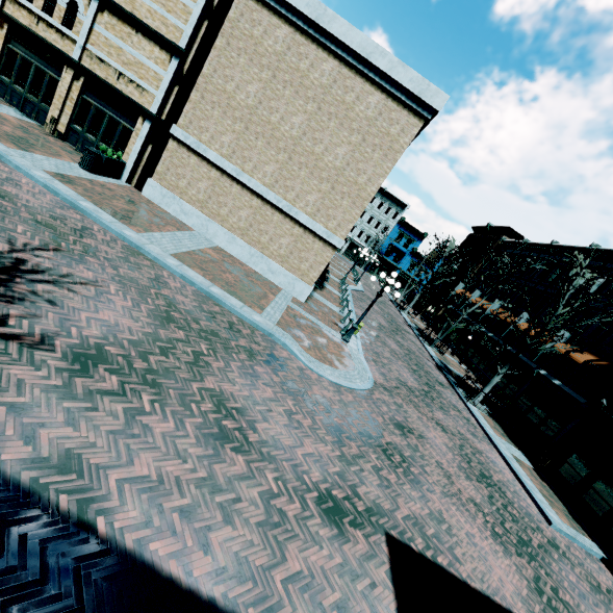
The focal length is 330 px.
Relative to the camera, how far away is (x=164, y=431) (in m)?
5.16

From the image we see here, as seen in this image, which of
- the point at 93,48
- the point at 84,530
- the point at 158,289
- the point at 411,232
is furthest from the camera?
the point at 411,232

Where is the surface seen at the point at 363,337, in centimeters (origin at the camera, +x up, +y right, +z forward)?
(-170, 310, 1817)

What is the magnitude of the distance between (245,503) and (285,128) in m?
14.6

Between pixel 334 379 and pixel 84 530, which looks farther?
pixel 334 379

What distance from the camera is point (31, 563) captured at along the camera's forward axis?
9.80 feet

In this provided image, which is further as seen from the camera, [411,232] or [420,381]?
[411,232]

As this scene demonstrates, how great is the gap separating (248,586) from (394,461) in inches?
222

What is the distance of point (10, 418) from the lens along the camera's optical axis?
13.0ft

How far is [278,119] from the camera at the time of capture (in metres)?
14.7

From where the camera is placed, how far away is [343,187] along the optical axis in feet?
49.7

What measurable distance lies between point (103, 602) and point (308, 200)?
1468 centimetres

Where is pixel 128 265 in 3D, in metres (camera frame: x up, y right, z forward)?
(1.13, -4.96, 9.18)

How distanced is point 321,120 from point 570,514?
18.9 m

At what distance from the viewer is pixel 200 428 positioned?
223 inches

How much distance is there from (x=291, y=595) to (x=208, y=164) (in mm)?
15822

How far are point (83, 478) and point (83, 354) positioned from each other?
7.66 feet

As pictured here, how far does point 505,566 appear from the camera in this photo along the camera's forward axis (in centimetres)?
756

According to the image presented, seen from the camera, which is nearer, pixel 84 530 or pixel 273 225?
pixel 84 530

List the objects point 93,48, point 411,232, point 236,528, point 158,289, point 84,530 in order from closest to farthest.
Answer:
point 84,530 < point 236,528 < point 158,289 < point 93,48 < point 411,232

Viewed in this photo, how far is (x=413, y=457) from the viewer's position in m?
9.51

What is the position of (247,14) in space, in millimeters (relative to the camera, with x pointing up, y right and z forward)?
(11958, -2444, 13926)

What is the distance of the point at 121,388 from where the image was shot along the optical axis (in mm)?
5368
